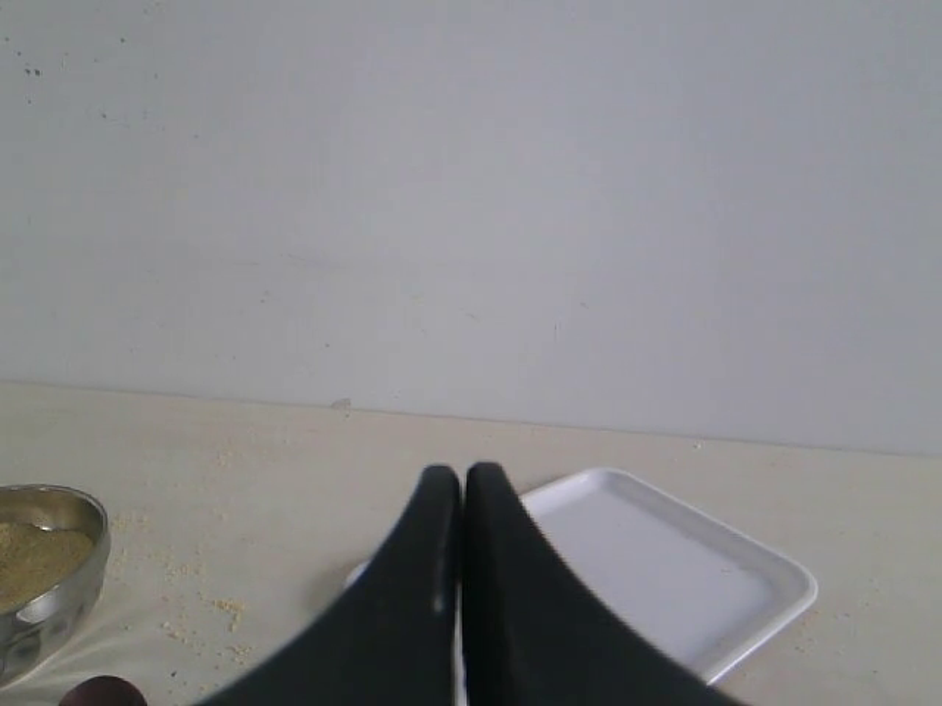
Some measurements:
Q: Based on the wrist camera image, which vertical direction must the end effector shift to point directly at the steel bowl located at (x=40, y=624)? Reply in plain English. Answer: Going by the hand-eye camera, the hand must shift toward the steel bowl located at (x=40, y=624) down.
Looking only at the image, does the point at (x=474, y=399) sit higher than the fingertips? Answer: Yes.
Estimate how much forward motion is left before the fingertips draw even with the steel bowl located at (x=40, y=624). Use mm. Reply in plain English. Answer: The steel bowl located at (x=40, y=624) lies ahead of the gripper tips, along the gripper axis, by 192 mm.
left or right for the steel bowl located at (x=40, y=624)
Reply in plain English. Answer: Horizontally, the steel bowl located at (x=40, y=624) is offset from the gripper to the left.
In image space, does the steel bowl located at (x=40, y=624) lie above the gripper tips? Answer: No.
